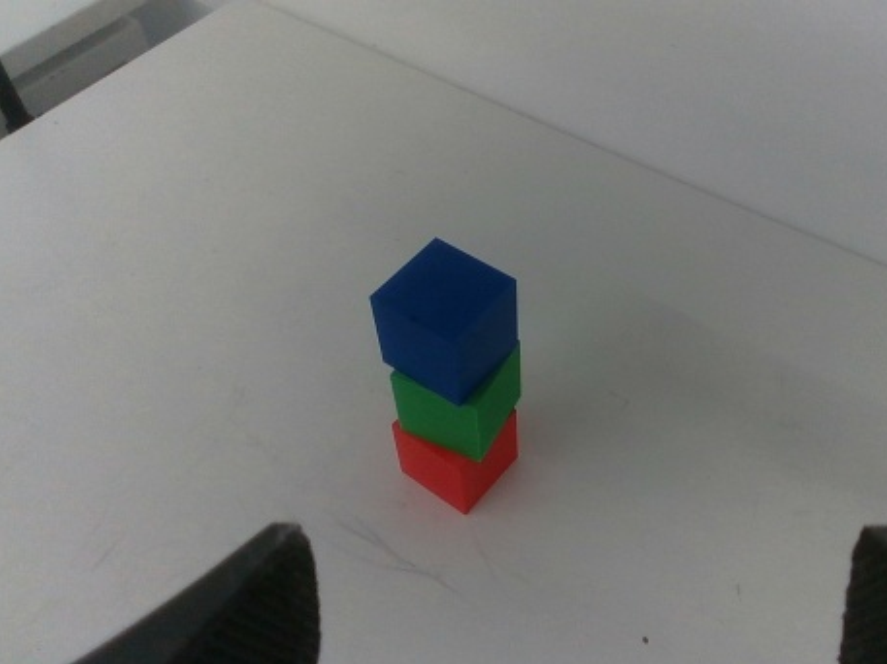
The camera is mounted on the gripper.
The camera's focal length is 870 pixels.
The breadth of the blue cube near (x=447, y=301) is about 7 cm.
From the green cube near (x=464, y=426) to the blue cube near (x=447, y=301) it is 7 cm.
The image puts the thin black pole near (x=6, y=96) at a depth of 77 cm.
Measured from the camera, the blue cube near (x=447, y=301) is 40 cm away.
